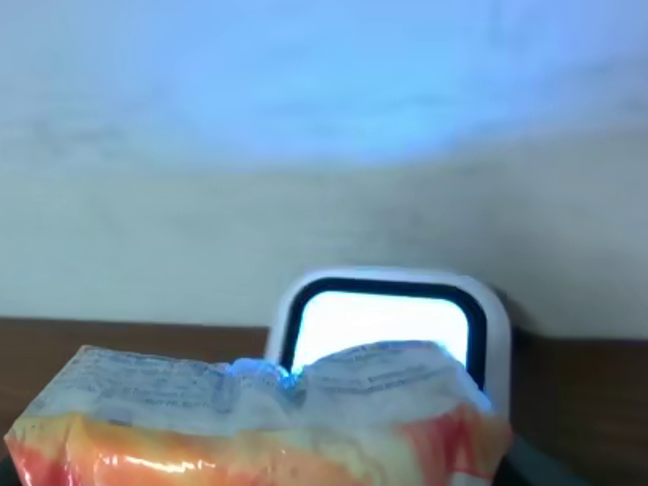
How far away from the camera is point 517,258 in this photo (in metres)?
0.233

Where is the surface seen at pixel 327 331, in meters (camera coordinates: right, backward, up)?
(0.001, -0.206, -0.035)

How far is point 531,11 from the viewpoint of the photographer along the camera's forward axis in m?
0.165

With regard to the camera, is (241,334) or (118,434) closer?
(118,434)

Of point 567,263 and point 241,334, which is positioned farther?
point 241,334

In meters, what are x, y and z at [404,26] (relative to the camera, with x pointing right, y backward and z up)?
(0.025, -0.174, 0.070)

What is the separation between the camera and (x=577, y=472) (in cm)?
22.6

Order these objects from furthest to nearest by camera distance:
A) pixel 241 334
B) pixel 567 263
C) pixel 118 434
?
pixel 241 334, pixel 567 263, pixel 118 434

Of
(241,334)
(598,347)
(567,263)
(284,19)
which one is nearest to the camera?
(284,19)

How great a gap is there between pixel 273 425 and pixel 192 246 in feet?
0.669

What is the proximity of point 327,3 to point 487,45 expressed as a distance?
5.3cm

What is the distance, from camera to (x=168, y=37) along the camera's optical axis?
184 millimetres

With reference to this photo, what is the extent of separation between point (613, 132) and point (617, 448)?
13.3 cm

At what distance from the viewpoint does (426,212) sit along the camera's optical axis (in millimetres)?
223

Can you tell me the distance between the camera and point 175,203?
241 mm

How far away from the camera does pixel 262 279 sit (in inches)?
10.58

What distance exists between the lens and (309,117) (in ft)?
0.660

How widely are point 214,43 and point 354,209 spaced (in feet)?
0.292

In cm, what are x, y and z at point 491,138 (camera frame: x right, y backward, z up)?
(5.9, -19.5, 3.7)

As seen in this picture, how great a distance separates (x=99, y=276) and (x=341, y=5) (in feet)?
0.689

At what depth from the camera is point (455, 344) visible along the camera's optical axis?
0.189m

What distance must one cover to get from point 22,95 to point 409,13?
164mm

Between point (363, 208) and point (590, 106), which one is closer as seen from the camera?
point (590, 106)
